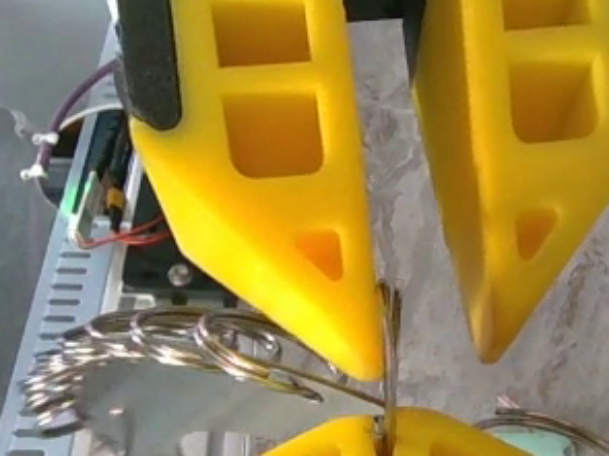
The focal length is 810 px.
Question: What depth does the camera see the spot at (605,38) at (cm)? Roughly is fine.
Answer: roughly 9 cm

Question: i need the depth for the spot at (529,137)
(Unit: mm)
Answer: roughly 104 mm

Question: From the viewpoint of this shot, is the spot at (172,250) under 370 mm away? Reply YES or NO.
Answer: NO

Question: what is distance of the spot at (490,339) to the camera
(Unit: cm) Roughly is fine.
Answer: roughly 10 cm

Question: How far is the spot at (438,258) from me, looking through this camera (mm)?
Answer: roughly 512 mm

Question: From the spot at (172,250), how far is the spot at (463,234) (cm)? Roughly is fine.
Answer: roughly 41 cm

